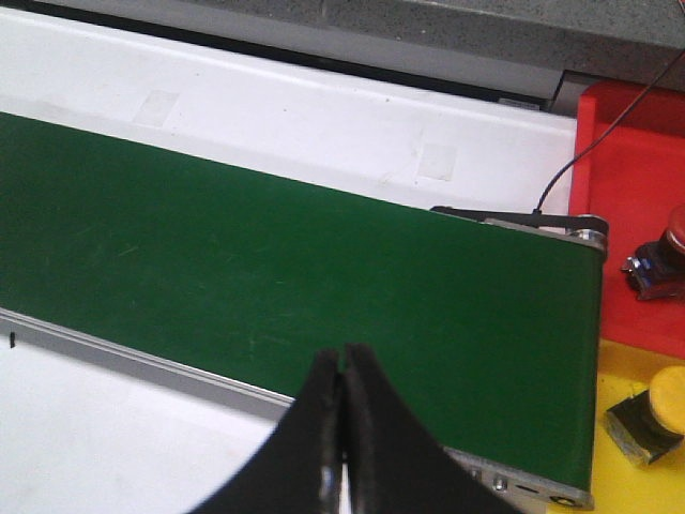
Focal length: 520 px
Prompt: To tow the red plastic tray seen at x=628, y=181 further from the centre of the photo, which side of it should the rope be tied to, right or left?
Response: right

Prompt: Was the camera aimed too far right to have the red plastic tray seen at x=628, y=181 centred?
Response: no

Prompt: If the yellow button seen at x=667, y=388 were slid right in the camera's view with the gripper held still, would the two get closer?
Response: no

